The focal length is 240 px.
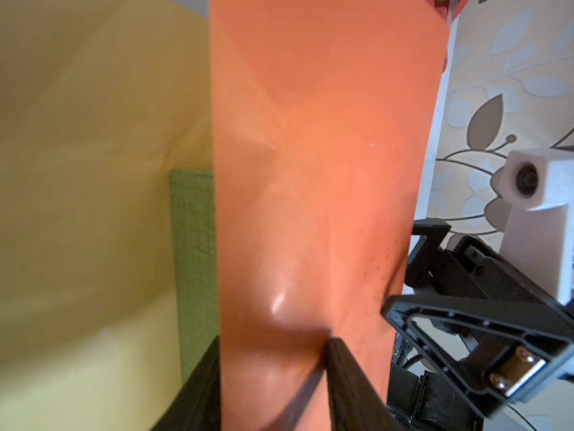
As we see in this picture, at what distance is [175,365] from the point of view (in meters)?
0.126

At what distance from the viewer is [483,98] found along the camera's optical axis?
0.552m

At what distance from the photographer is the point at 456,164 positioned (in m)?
0.595

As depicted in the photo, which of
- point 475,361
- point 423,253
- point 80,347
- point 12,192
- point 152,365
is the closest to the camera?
point 12,192

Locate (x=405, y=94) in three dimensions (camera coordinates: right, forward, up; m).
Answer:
(0.045, 0.093, 0.043)

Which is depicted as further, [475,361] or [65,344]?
[475,361]

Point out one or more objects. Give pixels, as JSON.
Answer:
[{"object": "gift box", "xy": [195, 242]}]

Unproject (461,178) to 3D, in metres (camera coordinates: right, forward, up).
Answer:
(0.420, 0.593, 0.084)

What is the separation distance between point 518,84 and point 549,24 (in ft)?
0.327

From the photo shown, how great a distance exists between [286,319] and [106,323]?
79mm

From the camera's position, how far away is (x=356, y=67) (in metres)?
0.068

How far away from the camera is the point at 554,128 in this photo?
1.609 feet

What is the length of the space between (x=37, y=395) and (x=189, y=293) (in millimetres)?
59

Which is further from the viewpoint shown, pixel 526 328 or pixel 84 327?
pixel 526 328

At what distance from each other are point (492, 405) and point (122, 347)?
0.667ft

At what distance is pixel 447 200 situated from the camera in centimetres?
61.5

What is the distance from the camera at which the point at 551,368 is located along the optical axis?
13.1 cm

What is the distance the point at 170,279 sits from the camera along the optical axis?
0.382ft
